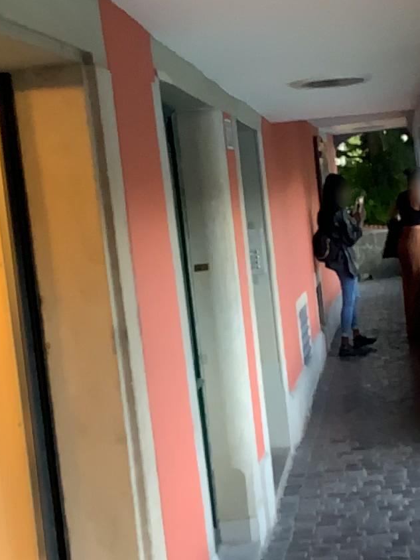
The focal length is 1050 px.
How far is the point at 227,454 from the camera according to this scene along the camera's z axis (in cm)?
456

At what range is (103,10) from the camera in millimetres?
2746

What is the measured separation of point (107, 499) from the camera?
2707mm

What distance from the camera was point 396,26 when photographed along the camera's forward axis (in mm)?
3512

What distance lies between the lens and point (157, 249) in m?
3.06

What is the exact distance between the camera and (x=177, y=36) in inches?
137

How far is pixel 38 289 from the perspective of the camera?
104 inches

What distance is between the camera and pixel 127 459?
8.92 ft
